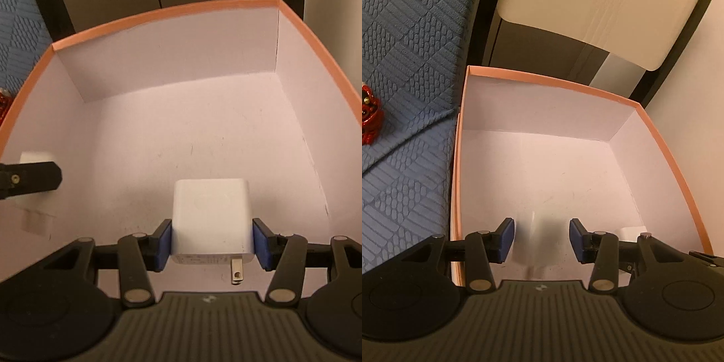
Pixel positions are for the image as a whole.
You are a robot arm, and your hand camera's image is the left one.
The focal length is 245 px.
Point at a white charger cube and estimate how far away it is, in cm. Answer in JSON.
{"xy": [212, 215], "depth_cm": 12.6}
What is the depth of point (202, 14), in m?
0.206
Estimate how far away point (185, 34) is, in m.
0.228
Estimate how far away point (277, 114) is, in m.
0.259
